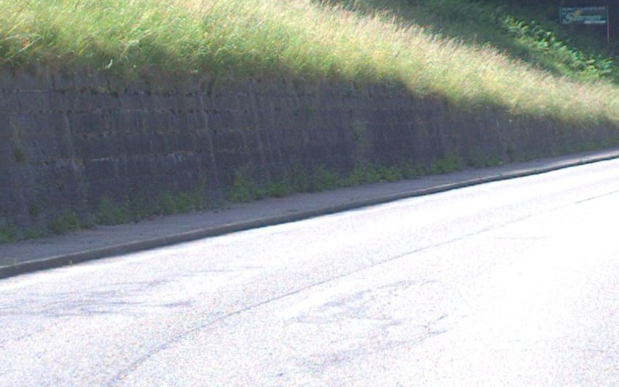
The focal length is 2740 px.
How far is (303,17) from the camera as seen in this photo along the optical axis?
48.9 metres

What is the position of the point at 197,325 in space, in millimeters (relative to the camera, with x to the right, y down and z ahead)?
(-779, 919, 19175)

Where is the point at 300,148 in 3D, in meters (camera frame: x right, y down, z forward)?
(-0.16, -0.77, 46.47)

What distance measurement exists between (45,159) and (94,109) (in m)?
2.66

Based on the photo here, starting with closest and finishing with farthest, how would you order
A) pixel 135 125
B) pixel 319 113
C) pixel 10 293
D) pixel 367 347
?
pixel 367 347, pixel 10 293, pixel 135 125, pixel 319 113

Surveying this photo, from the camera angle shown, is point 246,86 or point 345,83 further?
point 345,83

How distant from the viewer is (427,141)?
5821 centimetres

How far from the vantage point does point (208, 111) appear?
134 feet

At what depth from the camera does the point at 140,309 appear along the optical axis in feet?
68.9

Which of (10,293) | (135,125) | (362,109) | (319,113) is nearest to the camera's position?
(10,293)

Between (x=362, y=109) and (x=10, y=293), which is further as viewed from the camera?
(x=362, y=109)

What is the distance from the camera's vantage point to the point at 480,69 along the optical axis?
66.4m

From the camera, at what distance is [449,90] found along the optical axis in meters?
62.5

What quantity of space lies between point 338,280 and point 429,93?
36.0 meters

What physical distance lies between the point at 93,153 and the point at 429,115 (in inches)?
984

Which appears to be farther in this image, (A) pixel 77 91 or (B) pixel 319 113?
(B) pixel 319 113

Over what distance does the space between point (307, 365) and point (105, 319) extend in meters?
4.07

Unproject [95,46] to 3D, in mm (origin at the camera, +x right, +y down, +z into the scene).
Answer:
(-2772, -1888, 35678)

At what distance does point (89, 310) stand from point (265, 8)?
2556 cm

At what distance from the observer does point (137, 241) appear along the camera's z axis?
30.7m

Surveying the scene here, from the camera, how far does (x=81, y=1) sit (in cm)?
3633

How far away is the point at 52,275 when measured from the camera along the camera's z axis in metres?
25.7

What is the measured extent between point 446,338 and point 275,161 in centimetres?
2652
